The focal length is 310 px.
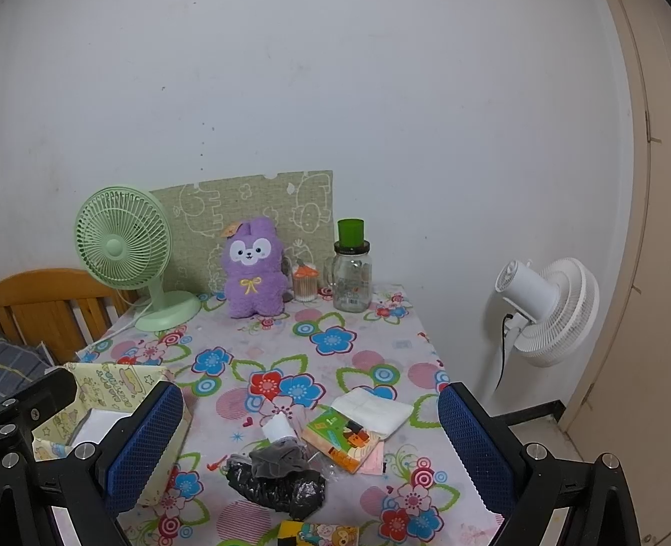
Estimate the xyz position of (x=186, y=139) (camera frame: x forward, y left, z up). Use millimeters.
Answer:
(615, 341, 323)

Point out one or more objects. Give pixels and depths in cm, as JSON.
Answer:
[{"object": "picture card", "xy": [343, 437], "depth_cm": 29.3}, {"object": "green patterned board", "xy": [257, 204], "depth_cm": 69.2}, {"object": "white folded cloth", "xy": [375, 410], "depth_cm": 34.6}, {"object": "black crinkled bag", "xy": [282, 487], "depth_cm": 24.8}, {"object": "white standing fan", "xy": [548, 309], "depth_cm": 61.0}, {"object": "green desk fan", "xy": [125, 254], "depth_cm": 47.4}]

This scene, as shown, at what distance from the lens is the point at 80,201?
62.6 cm

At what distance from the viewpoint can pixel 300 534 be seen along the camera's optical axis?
0.204 meters

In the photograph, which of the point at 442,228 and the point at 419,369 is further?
the point at 442,228

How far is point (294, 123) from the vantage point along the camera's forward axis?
0.630m

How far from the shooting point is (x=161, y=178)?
642mm

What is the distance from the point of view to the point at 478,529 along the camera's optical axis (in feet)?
0.680

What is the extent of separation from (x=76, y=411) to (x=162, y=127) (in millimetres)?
632

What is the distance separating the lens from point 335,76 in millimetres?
593

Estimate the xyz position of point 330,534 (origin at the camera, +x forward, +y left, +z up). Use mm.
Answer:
(206, -2, -235)

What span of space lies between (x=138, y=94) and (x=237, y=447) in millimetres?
791

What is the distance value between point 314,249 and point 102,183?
23.80 inches

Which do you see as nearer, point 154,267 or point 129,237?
point 129,237

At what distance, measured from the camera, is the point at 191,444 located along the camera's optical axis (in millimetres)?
323

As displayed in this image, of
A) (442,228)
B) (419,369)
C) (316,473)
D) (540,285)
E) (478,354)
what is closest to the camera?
(316,473)

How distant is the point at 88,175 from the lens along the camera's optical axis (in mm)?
605

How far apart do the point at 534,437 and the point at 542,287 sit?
34.56 inches
